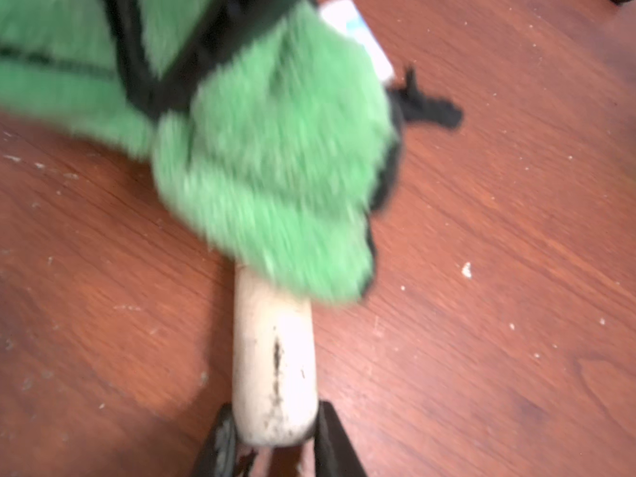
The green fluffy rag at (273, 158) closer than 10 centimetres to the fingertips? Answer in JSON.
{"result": true}
